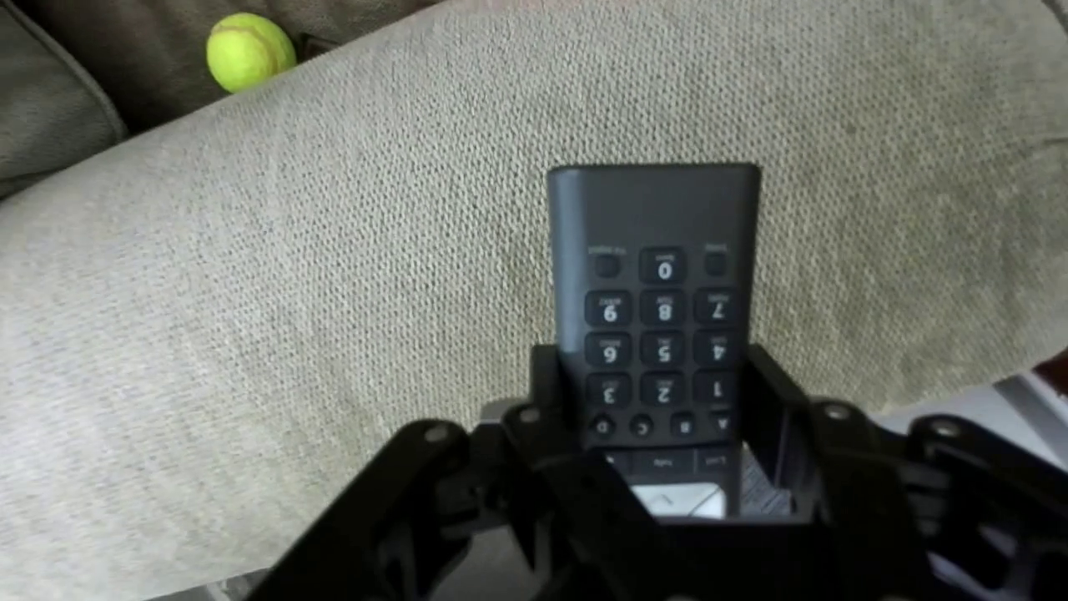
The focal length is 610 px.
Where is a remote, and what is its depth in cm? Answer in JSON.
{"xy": [654, 222], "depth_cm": 14.1}
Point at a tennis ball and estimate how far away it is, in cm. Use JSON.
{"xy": [250, 47], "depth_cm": 44.2}
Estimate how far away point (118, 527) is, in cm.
31.2
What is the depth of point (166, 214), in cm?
30.3
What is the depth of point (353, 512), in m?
0.095
